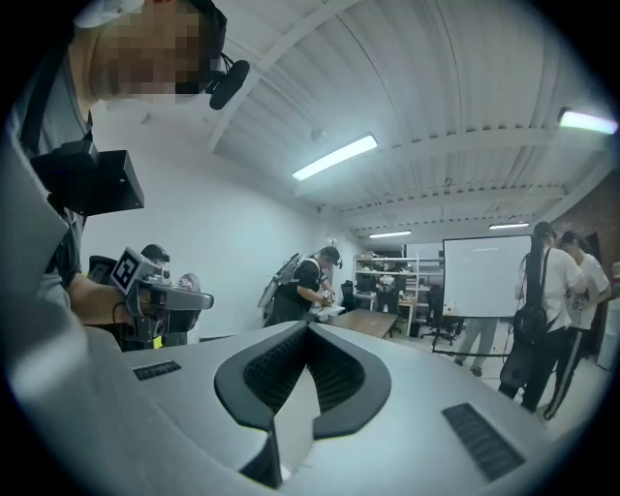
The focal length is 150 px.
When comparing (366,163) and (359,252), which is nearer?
(366,163)

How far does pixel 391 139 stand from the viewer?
5.887 feet

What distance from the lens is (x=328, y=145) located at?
2163 mm

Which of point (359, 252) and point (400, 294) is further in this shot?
point (359, 252)

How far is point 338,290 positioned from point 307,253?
1713 mm

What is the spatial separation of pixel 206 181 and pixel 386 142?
3000mm

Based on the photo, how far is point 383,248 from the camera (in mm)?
6432

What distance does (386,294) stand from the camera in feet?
10.84

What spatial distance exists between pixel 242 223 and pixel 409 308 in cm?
523.0

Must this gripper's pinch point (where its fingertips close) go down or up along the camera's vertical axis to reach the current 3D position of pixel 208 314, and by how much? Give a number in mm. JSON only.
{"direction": "down", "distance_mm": 1103}

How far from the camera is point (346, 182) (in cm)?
311.0

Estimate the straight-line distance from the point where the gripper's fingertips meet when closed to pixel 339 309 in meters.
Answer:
2.48

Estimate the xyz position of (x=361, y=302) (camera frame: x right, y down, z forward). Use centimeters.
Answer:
(191.6, 207.7, 470.4)

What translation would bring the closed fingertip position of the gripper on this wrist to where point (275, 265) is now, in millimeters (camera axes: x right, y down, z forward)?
(-657, 432, 2943)

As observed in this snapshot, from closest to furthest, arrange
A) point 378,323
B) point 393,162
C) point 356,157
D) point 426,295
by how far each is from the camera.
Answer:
1. point 378,323
2. point 393,162
3. point 356,157
4. point 426,295

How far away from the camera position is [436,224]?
13.835ft

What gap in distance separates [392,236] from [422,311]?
3267mm

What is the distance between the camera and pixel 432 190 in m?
2.68

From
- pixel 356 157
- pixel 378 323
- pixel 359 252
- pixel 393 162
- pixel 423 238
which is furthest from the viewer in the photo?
pixel 359 252

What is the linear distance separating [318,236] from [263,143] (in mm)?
2708

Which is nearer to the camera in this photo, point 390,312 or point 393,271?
point 390,312

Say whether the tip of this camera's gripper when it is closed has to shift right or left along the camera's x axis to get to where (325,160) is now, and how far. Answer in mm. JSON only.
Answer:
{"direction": "right", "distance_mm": 263}

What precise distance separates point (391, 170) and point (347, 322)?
2.79 metres

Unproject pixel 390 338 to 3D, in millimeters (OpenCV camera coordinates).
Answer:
(2049, 2328, 2900)

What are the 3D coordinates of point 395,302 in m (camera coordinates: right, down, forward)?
(2.240, 1.503, 3.201)

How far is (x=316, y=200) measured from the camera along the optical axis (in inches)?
159.76

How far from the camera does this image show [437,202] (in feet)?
9.23
